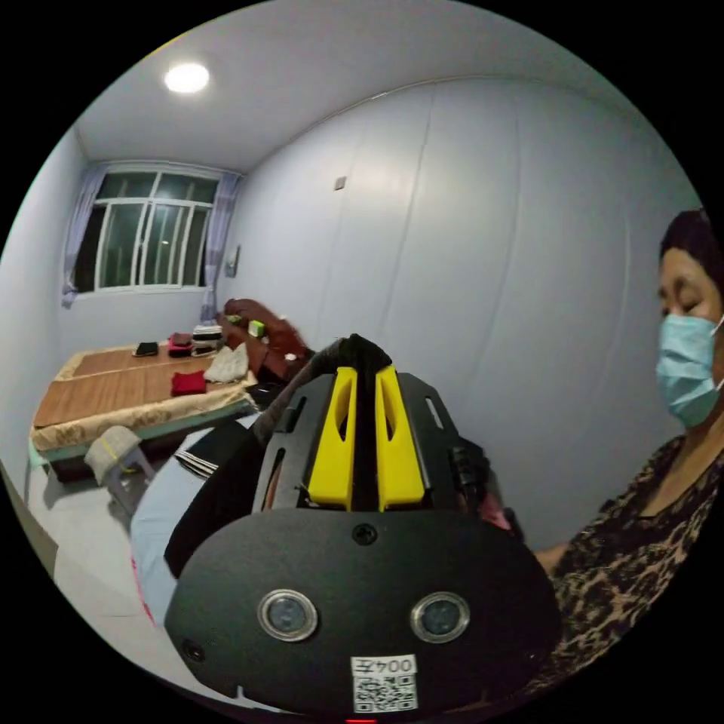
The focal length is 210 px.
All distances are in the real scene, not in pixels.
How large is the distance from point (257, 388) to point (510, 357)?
1.594m

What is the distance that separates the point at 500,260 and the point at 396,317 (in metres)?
0.566

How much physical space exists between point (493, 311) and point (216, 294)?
3.647 meters

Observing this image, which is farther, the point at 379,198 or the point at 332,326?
the point at 332,326

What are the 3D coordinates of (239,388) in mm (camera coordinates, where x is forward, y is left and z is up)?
(1496, 1010, -157)

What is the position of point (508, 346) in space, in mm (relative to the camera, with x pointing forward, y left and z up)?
(755, -575, 91)

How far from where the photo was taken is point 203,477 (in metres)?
0.504

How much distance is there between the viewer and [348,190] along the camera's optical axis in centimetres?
110.7

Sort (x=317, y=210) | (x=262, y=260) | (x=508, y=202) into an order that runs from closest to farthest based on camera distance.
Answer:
(x=508, y=202)
(x=317, y=210)
(x=262, y=260)

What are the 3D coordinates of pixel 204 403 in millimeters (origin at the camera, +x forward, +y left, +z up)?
(1295, 1209, -259)

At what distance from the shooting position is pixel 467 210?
0.739 metres

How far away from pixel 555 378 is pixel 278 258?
6.959 ft

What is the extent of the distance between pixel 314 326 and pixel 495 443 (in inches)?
51.94

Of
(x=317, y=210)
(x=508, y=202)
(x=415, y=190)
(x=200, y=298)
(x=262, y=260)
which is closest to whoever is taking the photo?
(x=508, y=202)

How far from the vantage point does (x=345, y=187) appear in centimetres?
111.6

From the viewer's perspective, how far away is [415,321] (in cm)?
100.2

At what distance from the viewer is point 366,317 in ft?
3.873

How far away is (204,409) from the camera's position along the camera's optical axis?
1.297m

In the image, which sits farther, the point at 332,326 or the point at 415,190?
the point at 332,326

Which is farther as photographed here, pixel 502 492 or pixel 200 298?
pixel 200 298

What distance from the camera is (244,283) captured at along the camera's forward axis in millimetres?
2178

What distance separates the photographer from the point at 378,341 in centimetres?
114.6

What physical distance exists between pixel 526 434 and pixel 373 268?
3.679ft
